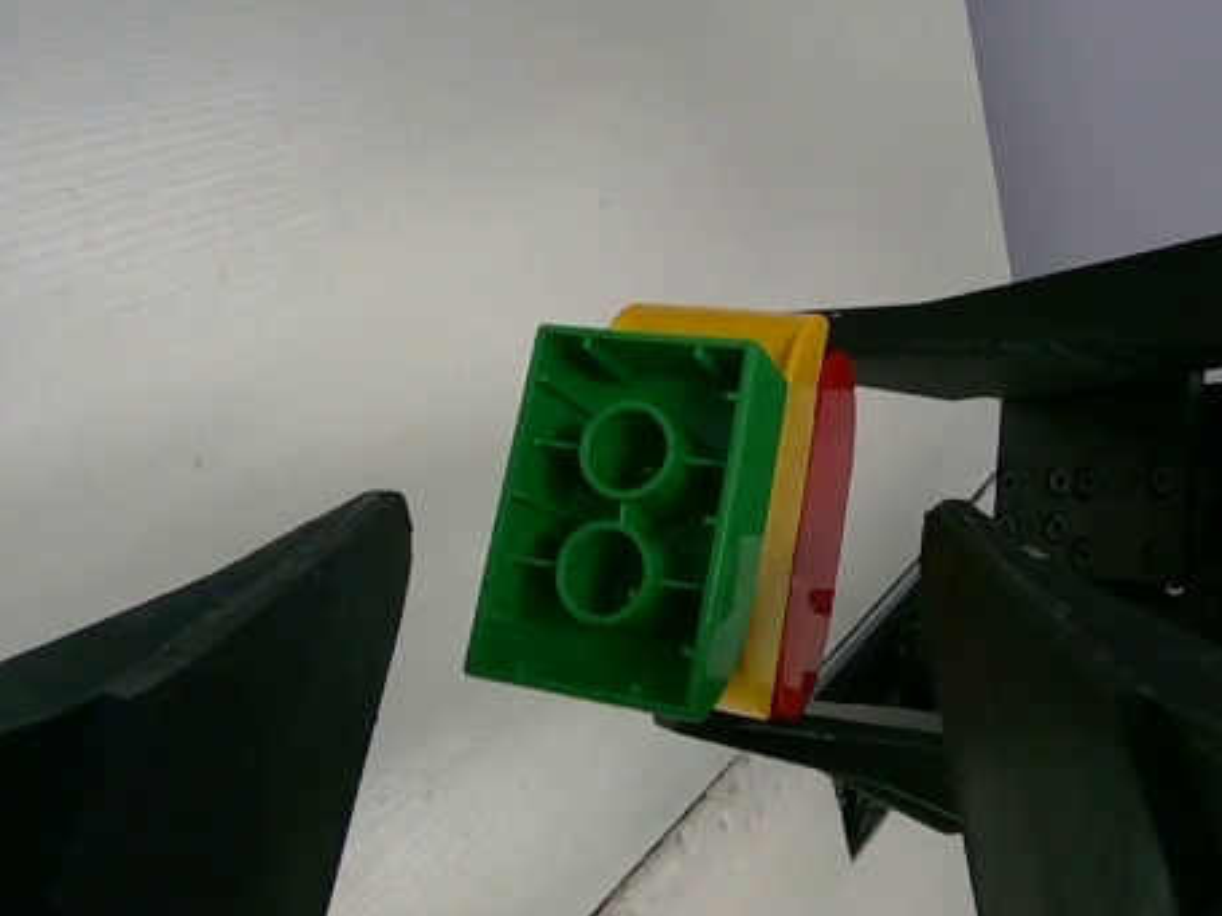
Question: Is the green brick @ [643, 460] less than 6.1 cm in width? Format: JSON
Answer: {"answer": true}

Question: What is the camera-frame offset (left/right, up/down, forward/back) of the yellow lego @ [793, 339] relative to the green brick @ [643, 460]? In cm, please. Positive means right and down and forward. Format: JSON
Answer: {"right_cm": 2.1, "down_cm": -1.7, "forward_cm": 1.5}

